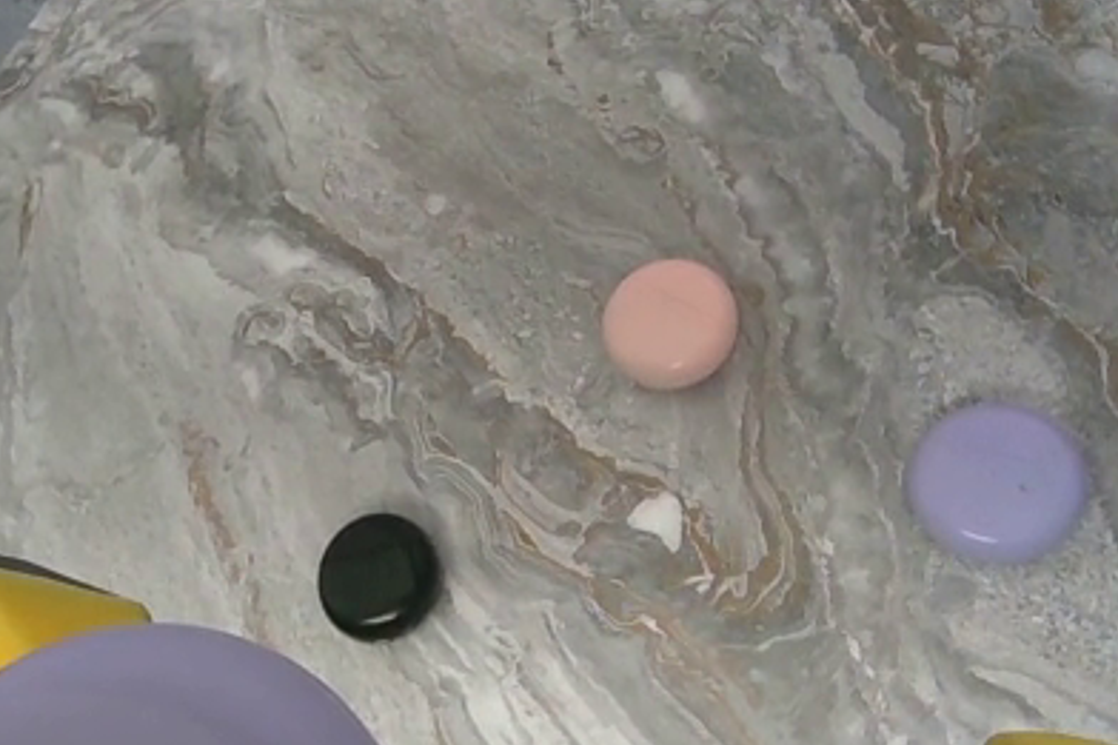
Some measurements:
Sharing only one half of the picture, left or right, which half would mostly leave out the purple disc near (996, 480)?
left

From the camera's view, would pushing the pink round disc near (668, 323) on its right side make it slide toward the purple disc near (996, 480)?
no

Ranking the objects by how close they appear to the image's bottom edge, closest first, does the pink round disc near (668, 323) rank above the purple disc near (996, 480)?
no

